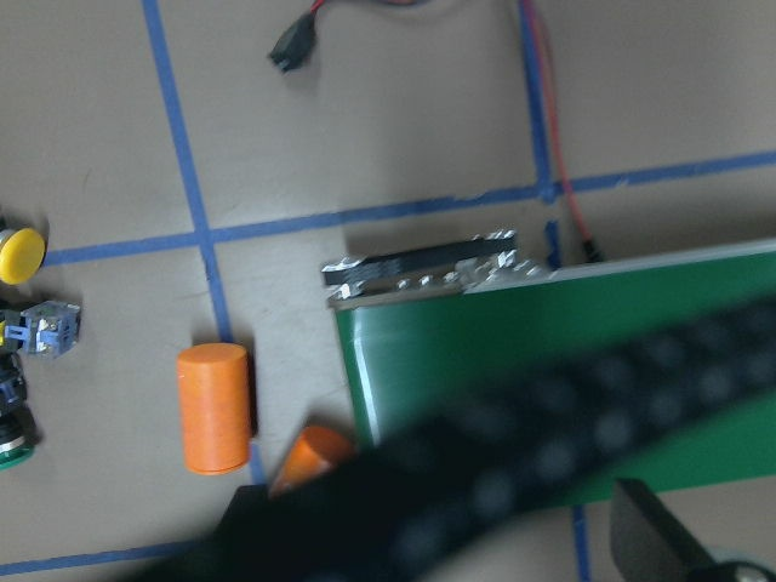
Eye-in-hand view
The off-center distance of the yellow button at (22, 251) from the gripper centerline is 259 millimetres left.
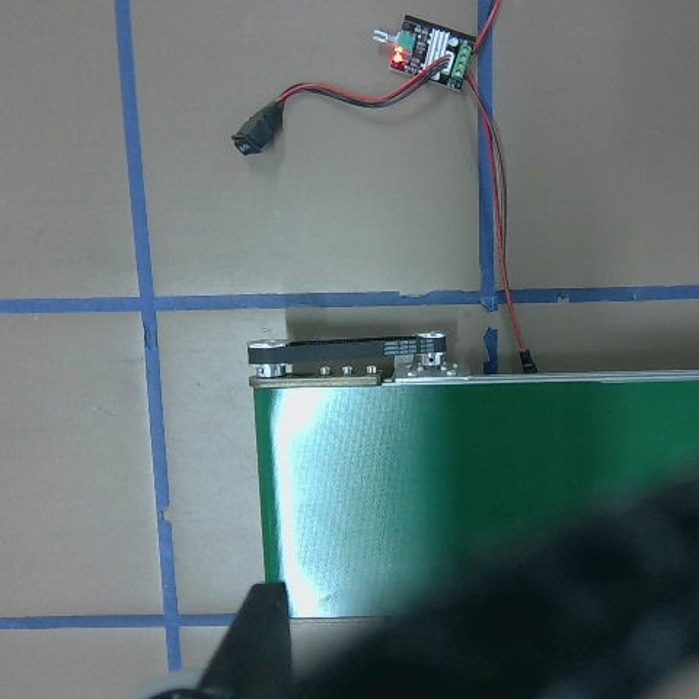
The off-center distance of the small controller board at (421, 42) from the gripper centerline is 25 millimetres left.
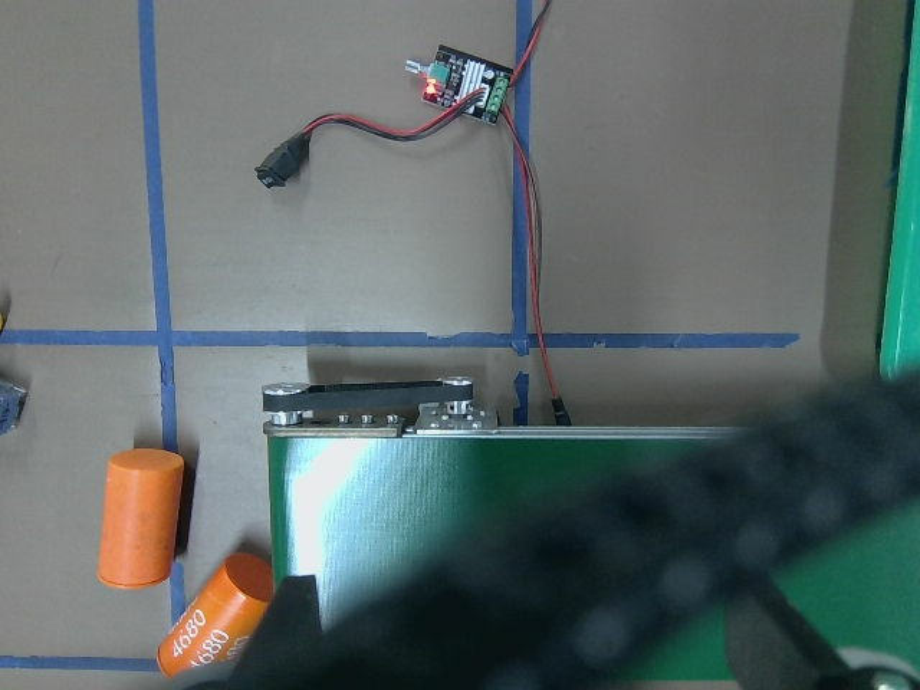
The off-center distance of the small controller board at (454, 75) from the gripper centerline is 20 millimetres left.
